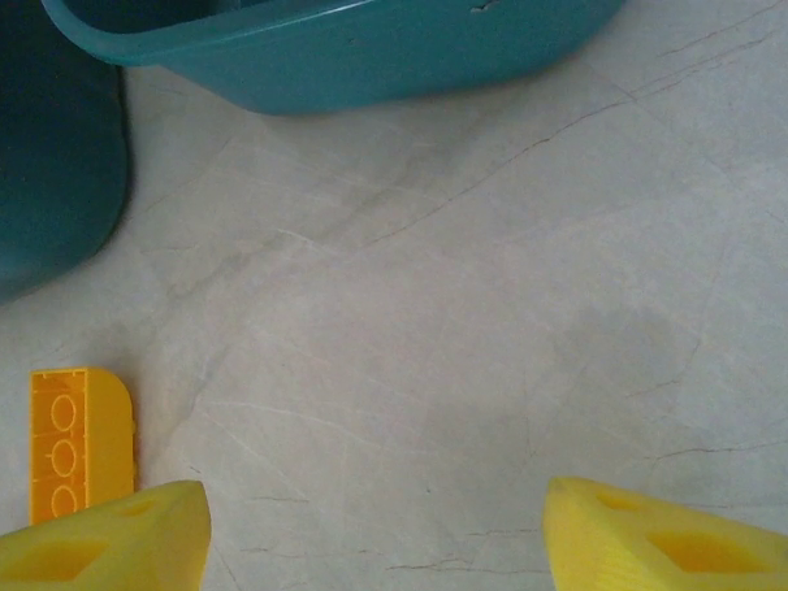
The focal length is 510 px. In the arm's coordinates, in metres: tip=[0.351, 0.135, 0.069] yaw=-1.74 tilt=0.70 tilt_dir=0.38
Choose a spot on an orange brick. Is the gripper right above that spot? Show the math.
Orange brick: pixel (79, 442)
Going straight down, the gripper lands at: (453, 459)
Error right in the image: about -0.132 m
Error up in the image: about 0.001 m
Image right, in the arm's axes = (cos(yaw), sin(yaw)) = (cos(-1.74), sin(-1.74)) = (-0.168, -0.986)
Image up, in the arm's axes = (-sin(yaw), cos(yaw)) = (0.986, -0.168)
Move = error right * image right + error up * image up = -0.132 * (-0.168, -0.986) + 0.001 * (0.986, -0.168) = (0.023, 0.130) m
Target = tip + move = (0.351, 0.135) + (0.023, 0.130) = (0.374, 0.265) m
Length of the move = sqrt(0.023^2 + 0.130^2) = 0.132 m
Lined up (within 0.02 m)? 0.132 >= 0.02, so no
